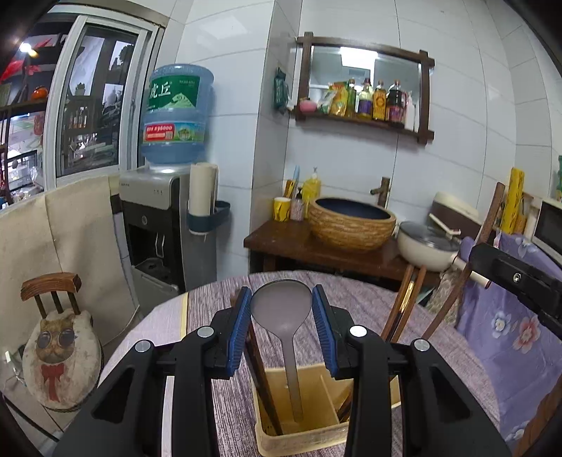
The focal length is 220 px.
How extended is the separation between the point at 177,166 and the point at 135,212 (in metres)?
0.243

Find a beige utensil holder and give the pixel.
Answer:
(299,436)

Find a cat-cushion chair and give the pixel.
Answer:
(60,352)

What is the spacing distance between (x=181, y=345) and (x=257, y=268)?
2.995ft

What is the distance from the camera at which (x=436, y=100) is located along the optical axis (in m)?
0.760

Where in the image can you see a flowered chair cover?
(509,316)

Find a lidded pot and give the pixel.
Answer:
(427, 246)

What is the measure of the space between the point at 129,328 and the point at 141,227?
0.553 meters

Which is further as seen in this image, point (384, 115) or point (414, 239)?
point (384, 115)

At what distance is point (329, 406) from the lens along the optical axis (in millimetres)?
154

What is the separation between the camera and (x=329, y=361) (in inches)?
2.84

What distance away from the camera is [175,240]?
678 mm

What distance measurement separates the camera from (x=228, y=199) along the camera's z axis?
86.4 centimetres

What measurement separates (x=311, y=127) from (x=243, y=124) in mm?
450

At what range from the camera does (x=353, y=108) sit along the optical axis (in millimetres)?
877

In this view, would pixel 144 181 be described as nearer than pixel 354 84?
Yes

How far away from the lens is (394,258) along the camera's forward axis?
77.6cm

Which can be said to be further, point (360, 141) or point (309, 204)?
point (360, 141)

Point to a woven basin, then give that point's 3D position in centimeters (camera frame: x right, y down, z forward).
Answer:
(351, 221), at (24.2, -4.9, 71.8)

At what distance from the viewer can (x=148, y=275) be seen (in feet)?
2.503

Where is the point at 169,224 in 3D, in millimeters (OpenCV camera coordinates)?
(-375, -38, 647)

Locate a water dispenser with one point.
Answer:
(165, 218)

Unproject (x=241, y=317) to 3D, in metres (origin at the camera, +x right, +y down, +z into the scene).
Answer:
(-0.019, 0.037, 0.092)
